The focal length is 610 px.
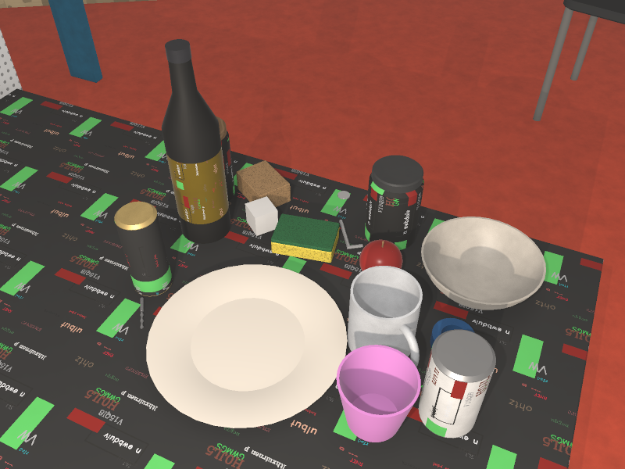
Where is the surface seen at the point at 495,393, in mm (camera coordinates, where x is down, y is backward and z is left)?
(192, -741, -221)

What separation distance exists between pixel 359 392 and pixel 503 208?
1.367 m

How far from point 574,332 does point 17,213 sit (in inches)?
33.22

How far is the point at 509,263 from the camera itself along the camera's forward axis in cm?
87.7

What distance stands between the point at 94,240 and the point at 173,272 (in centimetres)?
14.6

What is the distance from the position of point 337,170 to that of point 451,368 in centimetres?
151.3

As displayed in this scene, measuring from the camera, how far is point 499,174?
2.076 m

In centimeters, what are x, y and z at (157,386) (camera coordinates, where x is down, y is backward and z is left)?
(18.1, -73.1, 18.4)

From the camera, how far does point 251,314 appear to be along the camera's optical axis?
0.823 m

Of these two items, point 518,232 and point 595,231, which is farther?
point 595,231

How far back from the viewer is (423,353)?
0.783m

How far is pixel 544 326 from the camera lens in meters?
0.815

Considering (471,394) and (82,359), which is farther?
(82,359)

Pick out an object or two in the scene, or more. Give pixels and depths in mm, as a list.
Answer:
- plate [246, 345]: 786 mm
- cup [377, 391]: 733 mm
- can [144, 248]: 783 mm
- bottle [194, 153]: 811 mm

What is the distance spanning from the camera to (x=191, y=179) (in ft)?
2.757

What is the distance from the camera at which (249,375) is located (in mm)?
754

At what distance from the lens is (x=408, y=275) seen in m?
0.754
